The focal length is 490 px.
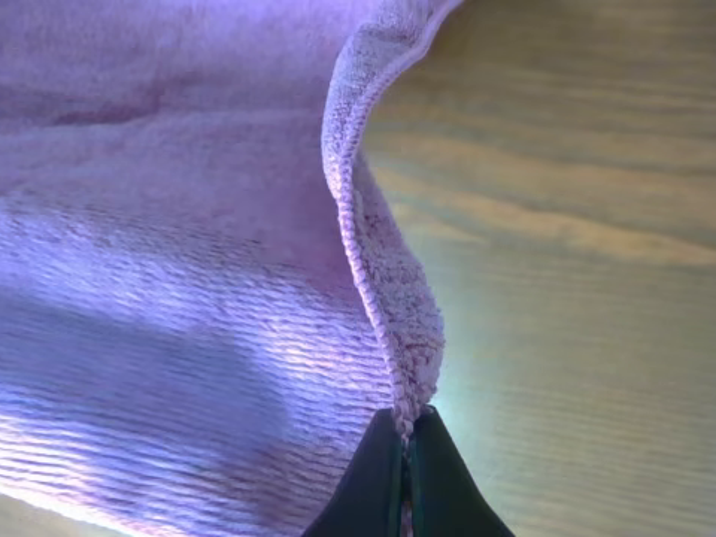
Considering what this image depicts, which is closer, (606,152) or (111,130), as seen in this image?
(606,152)

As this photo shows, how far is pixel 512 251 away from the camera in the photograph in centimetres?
24.7

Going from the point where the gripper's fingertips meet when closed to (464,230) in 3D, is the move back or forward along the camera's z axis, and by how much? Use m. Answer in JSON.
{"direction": "forward", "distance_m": 0.155}

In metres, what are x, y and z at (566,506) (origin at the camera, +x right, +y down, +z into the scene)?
(0.121, 0.138, 0.271)

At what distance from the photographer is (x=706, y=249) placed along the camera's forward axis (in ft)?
0.738

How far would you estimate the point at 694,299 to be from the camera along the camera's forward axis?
231 millimetres

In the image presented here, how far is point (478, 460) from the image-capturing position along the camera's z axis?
27.7 centimetres

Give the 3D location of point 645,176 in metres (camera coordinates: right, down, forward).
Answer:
(0.140, -0.045, 0.224)

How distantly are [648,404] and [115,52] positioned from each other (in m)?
0.341

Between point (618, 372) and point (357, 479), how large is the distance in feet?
0.749

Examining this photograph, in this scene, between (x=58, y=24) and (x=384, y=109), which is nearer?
(x=384, y=109)

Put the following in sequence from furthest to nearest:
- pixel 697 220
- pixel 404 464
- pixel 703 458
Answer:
1. pixel 703 458
2. pixel 697 220
3. pixel 404 464

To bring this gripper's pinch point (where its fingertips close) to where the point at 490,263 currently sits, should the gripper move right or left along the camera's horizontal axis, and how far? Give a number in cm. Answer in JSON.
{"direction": "right", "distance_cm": 6.2}

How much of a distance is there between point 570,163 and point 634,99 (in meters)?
0.041

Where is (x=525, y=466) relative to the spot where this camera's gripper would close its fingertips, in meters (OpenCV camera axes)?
(0.089, 0.079, 0.177)

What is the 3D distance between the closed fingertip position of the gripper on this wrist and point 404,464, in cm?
2.3

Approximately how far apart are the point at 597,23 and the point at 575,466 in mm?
232

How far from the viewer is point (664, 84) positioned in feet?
0.702

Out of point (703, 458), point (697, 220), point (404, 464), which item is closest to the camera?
point (404, 464)

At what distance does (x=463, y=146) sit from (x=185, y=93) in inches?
5.80

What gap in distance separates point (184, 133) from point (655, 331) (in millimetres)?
263

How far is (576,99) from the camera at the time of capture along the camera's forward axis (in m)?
0.224

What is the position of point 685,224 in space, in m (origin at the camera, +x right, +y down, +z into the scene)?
(0.162, -0.022, 0.225)

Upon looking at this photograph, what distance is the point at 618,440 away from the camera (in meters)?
0.256

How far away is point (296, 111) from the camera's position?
0.792 feet

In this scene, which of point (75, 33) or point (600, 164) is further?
point (75, 33)

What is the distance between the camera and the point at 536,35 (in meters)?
0.222
